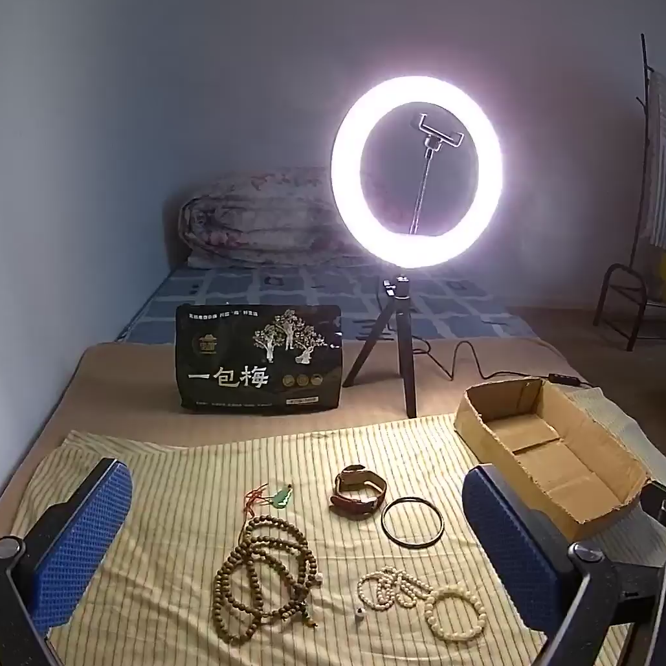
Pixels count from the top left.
**Question:** Standing equally far from each, which of the brown leather watch or the black printed bag at pixel <259, 356> would call for the shorter focal length to fill the shot?
**Answer:** The black printed bag

**Question:** Which would need the smaller protective sleeve, the black printed bag at pixel <259, 356> or the brown leather watch?
**Answer:** The brown leather watch

